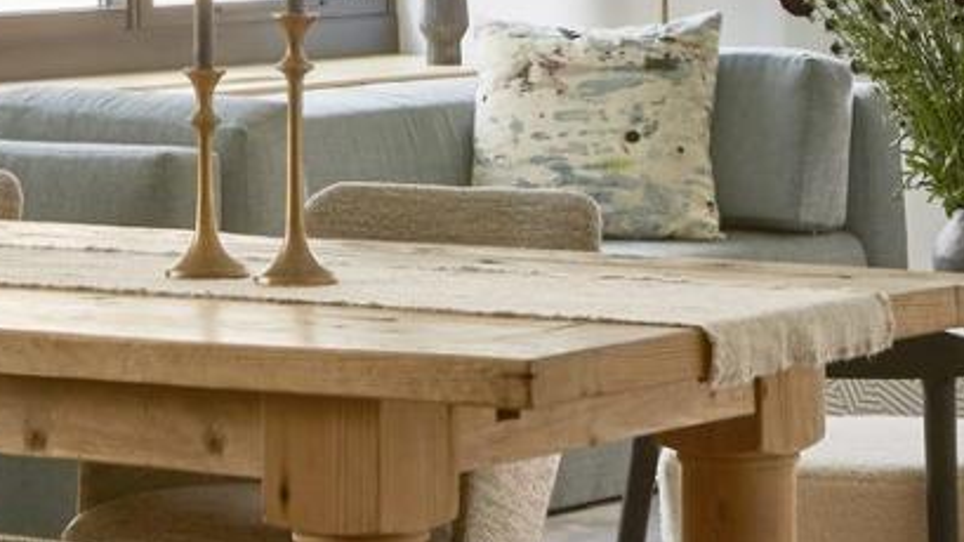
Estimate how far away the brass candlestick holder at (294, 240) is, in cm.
410.5
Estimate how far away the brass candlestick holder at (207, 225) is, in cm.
421.9
